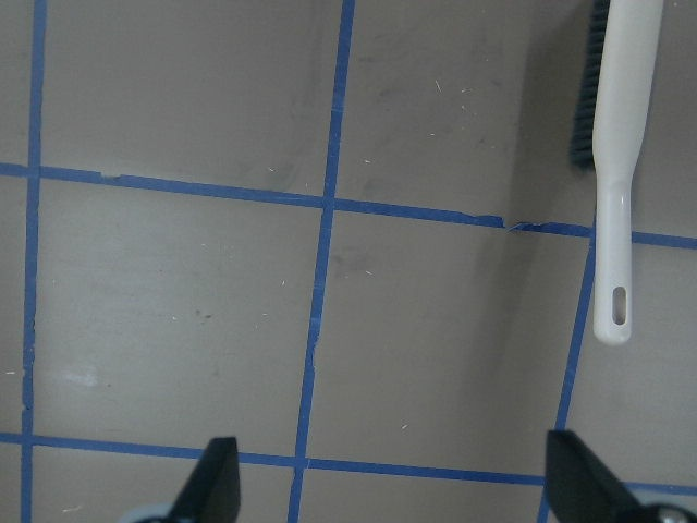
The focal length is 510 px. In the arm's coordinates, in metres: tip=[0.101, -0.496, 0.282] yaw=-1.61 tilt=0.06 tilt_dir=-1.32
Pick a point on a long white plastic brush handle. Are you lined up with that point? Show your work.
Long white plastic brush handle: at (633, 29)
Where the gripper would land: (349, 301)
Error right in the image ≈ 0.206 m
Error up in the image ≈ 0.203 m
Image right, in the arm's axes = (cos(yaw), sin(yaw)) = (cos(-1.61), sin(-1.61)) = (-0.039, -0.999)
Image up, in the arm's axes = (-sin(yaw), cos(yaw)) = (0.999, -0.039)
Move = error right × image right + error up × image up = 0.206 × (-0.039, -0.999) + 0.203 × (0.999, -0.039) = (0.195, -0.214) m
New position = tip + move = (0.101, -0.496) + (0.195, -0.214) = (0.296, -0.710) m
Length of the move = √(0.195² + (-0.214)²) = 0.290 m
Lined up (within 0.02 m)? 0.290 ≥ 0.02, so no
